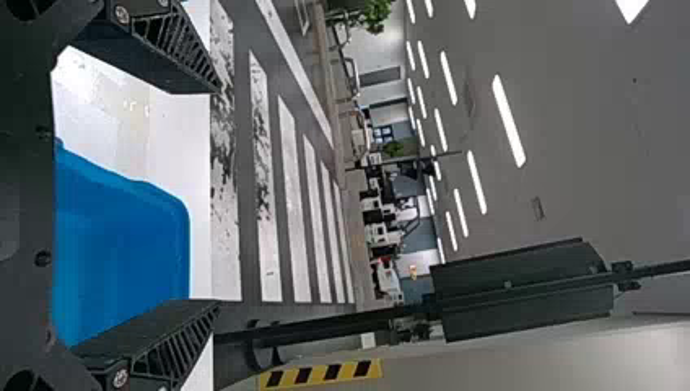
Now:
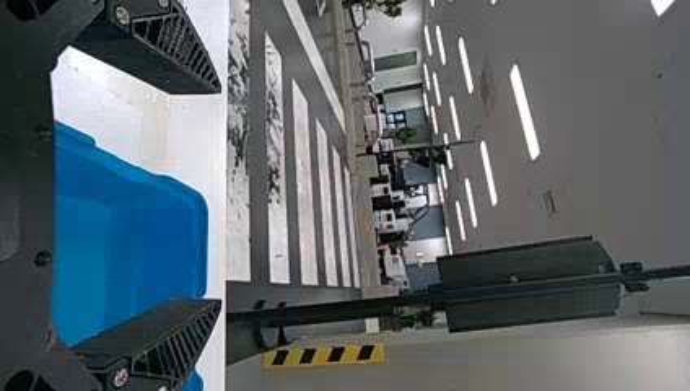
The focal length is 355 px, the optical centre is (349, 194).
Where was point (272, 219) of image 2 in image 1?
[262, 236]
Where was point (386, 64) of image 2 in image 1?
[371, 80]
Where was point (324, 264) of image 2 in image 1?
[317, 280]
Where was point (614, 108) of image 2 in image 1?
[594, 113]
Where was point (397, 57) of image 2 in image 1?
[381, 73]
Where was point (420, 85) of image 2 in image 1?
[405, 99]
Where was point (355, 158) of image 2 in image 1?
[344, 173]
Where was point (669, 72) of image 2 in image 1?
[643, 76]
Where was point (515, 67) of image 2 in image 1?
[496, 78]
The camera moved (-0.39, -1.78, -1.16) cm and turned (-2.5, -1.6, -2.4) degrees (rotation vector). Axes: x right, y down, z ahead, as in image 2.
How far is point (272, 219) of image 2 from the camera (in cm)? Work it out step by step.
In image 1: (262, 236)
Lens distortion: small
With the camera's turn undone = (262, 236) rotated by (2.5, 1.6, 2.4) degrees = (271, 217)
Shift in y = 217 - 219 = -2 px, too small to triangulate
Estimated depth ≈ 283.9 cm
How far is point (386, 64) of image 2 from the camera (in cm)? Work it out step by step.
In image 1: (371, 80)
Lens distortion: small
With the camera's turn undone = (371, 80) rotated by (2.5, 1.6, 2.4) degrees = (387, 64)
Shift in x = 387 - 386 = 1 px, too small to triangulate
Estimated depth ≈ 729.2 cm
